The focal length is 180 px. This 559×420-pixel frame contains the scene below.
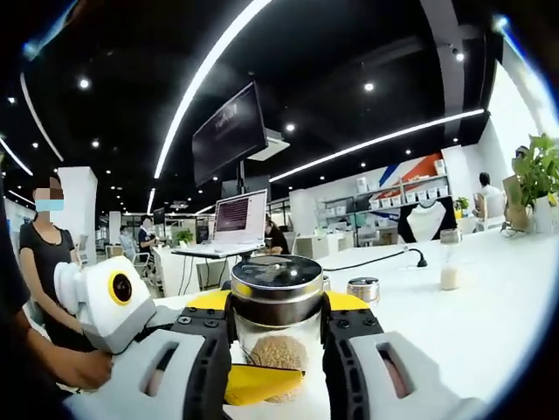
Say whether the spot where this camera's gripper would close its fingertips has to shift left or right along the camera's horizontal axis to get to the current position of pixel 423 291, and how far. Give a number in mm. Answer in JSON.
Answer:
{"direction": "right", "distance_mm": 294}

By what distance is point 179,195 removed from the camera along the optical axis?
6057mm

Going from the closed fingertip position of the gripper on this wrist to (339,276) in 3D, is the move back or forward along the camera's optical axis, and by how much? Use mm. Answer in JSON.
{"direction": "forward", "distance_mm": 414}

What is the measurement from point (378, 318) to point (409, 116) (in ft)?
14.11

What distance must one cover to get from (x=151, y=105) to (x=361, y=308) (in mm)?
3442

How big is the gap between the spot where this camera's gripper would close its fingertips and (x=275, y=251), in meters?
2.45

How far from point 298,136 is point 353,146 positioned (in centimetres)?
125.4

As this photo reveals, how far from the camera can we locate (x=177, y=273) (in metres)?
1.68

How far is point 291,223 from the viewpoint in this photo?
6233 millimetres

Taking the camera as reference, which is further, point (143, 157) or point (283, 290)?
point (143, 157)

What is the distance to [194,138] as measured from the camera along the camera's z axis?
3.375 ft

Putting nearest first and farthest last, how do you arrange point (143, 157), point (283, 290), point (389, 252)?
point (283, 290) < point (389, 252) < point (143, 157)

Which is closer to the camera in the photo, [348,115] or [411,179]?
[348,115]

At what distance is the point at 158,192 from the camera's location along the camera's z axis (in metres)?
5.64

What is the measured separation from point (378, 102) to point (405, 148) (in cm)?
236.8

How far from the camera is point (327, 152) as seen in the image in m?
4.65

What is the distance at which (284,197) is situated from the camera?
6497 mm

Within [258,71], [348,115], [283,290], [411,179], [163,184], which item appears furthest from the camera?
[163,184]

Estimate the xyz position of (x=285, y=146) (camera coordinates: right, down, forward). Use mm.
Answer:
(144, -1208, 3388)

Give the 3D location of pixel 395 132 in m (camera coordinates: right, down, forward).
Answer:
(2.368, -1.555, 2.930)

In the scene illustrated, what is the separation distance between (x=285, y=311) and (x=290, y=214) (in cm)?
625.5

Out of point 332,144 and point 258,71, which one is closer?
point 258,71

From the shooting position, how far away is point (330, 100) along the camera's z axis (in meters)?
2.71

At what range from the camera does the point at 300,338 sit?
83 mm

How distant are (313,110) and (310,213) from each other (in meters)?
3.72

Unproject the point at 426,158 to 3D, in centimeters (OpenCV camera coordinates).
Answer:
(412.3, -141.0, 372.3)

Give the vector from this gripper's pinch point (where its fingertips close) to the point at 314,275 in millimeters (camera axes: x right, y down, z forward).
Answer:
(8, -20, -34)
